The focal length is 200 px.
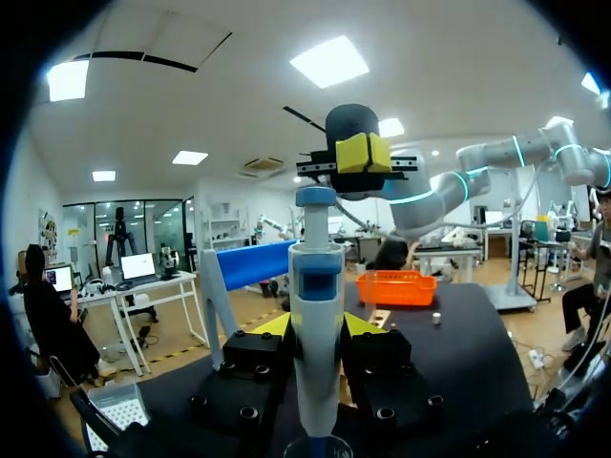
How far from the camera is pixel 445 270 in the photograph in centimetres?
250.7

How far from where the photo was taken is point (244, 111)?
6.966 ft

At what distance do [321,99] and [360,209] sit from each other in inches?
155.73

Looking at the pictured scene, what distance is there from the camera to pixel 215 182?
4.55 metres

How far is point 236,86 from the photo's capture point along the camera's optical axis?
5.231ft

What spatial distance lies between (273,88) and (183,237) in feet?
16.28

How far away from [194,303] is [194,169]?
2837 millimetres

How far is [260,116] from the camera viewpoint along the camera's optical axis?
2339 millimetres

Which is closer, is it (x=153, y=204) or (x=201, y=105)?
(x=201, y=105)

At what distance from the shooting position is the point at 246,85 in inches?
63.72

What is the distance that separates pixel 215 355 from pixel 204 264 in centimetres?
21.2

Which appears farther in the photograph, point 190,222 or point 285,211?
point 285,211

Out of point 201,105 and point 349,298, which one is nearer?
point 349,298

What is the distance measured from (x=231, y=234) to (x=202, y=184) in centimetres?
147.6

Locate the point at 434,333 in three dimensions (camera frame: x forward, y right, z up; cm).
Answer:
(42.0, 31.0, -24.6)

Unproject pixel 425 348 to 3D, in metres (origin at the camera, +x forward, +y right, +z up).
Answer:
(0.369, 0.253, -0.254)

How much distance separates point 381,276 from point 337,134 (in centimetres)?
70.1

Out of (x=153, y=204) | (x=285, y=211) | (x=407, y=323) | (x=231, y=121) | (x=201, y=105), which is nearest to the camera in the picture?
(x=407, y=323)

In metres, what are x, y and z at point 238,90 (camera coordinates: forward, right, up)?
(1.666, -0.851, 1.640)

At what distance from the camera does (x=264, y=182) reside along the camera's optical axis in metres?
5.44

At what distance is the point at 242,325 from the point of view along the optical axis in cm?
212.8

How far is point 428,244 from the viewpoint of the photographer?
6.637ft

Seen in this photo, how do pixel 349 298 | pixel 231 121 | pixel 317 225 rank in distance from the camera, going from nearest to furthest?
pixel 317 225 < pixel 349 298 < pixel 231 121
